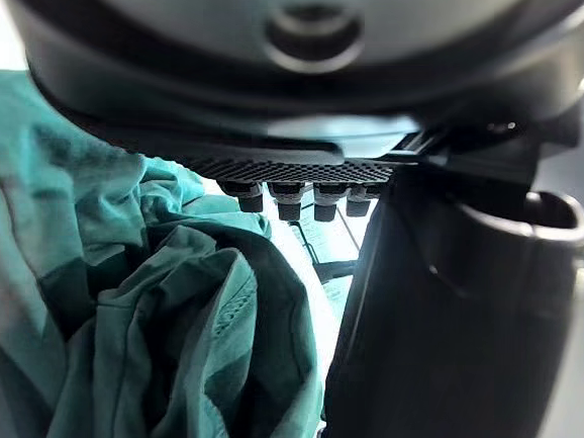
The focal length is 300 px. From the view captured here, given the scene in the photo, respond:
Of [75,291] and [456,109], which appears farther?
[75,291]

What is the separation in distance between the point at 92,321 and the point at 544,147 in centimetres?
13.3

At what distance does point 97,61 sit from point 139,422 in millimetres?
93

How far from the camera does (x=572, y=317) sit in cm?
4.6

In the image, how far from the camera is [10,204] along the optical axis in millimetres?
109

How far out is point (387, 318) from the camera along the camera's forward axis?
0.188 feet

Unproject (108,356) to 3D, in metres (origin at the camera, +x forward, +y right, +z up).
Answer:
(0.093, -0.056, -0.042)

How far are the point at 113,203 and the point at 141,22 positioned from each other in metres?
0.111

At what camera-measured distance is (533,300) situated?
0.153ft

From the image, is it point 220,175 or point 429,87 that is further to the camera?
point 220,175

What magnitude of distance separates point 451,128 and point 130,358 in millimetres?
105

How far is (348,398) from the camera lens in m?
0.064

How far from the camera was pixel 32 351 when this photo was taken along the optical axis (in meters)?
0.099

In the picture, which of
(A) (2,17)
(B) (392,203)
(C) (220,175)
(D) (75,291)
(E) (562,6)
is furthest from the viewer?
(A) (2,17)

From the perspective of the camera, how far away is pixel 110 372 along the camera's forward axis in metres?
0.092

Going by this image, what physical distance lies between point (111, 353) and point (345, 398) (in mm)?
73

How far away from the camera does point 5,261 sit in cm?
10.1

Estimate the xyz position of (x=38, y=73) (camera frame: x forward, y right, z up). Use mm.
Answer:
(52, -41, 23)

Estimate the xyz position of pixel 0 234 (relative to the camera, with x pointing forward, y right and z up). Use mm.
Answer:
(103, -94, -5)

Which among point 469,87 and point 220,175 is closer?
point 469,87

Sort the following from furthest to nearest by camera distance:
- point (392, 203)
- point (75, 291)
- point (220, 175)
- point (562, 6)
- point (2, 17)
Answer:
1. point (2, 17)
2. point (75, 291)
3. point (220, 175)
4. point (392, 203)
5. point (562, 6)

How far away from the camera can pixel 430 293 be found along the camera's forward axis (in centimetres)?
5.2

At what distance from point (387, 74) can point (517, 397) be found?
0.194 feet
